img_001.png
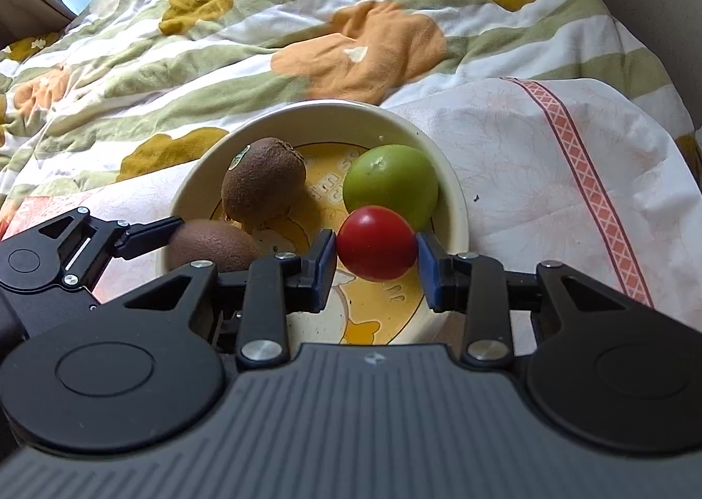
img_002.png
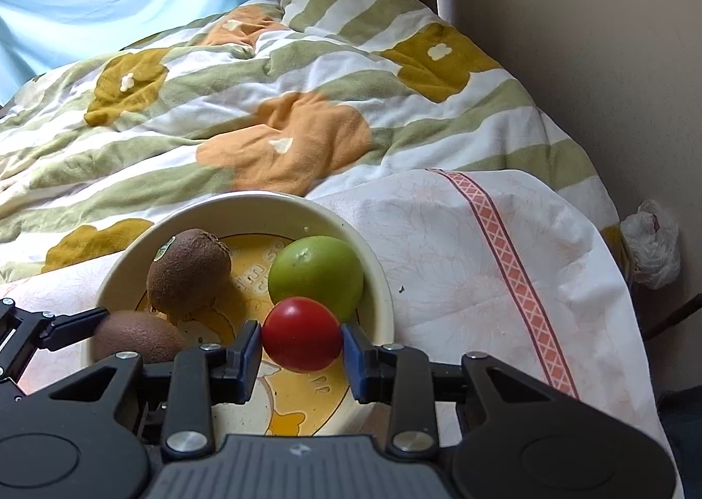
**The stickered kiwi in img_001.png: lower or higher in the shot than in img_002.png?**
Higher

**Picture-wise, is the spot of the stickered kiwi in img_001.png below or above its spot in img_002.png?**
Above

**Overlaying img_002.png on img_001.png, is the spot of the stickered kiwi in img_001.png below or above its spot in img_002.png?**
Above

